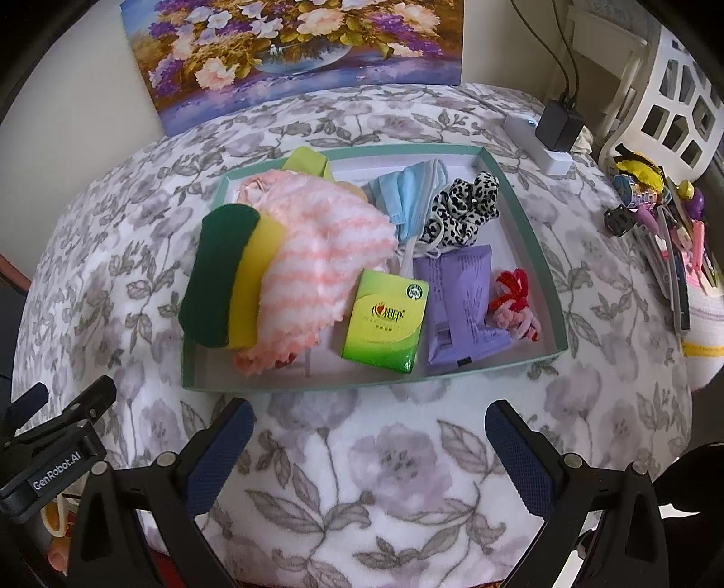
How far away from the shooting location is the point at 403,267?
20.3 centimetres

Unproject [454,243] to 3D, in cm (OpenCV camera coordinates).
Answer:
(6.6, -5.7, 19.8)

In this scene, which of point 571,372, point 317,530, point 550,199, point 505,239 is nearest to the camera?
point 317,530

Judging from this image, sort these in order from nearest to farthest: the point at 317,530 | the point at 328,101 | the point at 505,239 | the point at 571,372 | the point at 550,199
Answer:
the point at 317,530 < the point at 571,372 < the point at 505,239 < the point at 550,199 < the point at 328,101

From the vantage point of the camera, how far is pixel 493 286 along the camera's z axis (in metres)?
0.216

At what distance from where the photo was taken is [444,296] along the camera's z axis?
188mm

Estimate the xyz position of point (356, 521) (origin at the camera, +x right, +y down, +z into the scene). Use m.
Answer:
(-0.008, 0.144, 0.160)

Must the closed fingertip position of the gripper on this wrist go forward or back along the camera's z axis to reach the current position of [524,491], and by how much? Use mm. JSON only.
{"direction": "back", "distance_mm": 60}

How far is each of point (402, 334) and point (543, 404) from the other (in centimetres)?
13.0

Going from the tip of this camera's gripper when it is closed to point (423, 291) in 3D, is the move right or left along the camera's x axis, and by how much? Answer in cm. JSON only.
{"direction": "right", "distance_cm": 3.7}

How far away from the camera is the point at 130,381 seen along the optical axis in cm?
20.4

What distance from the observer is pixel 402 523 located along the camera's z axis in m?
0.157

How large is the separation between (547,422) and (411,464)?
11.3cm

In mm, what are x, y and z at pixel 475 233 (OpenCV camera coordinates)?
(90, -71, 210)

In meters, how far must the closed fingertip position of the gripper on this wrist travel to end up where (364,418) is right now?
0.069

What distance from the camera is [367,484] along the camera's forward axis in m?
0.170

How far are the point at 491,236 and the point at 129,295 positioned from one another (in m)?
0.403

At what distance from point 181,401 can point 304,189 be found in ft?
0.671

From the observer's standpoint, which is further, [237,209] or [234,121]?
[234,121]

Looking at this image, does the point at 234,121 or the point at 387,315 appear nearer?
the point at 387,315

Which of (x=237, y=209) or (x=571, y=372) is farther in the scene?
(x=571, y=372)

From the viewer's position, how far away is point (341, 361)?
0.202m

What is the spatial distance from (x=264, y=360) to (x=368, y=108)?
14.73 inches

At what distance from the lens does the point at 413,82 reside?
0.367 meters

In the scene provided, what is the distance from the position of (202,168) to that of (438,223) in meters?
0.337

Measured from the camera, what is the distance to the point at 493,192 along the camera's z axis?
19.2 centimetres

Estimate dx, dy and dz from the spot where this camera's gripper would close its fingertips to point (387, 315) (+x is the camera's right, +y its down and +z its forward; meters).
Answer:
(0.012, -0.039, 0.052)
